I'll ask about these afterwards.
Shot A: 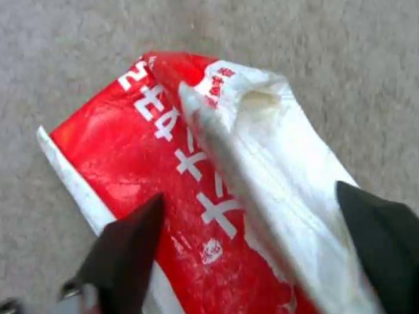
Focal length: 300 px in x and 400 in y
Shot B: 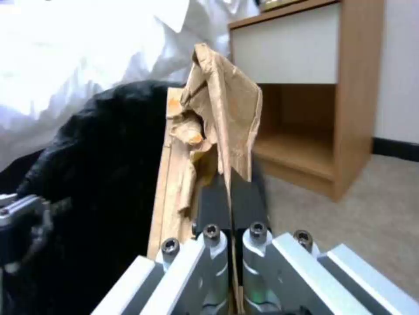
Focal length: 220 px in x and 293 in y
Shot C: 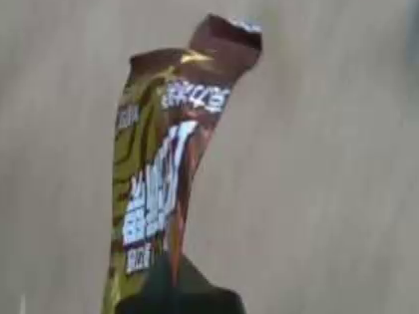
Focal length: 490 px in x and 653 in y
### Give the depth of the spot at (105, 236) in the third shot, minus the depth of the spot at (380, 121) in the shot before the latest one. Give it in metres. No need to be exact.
-0.37 metres

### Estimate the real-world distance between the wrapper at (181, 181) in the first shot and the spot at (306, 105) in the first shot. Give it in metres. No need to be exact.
0.07 metres

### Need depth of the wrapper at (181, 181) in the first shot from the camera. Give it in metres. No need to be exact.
0.13 metres

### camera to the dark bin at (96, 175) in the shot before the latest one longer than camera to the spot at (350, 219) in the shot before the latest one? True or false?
false

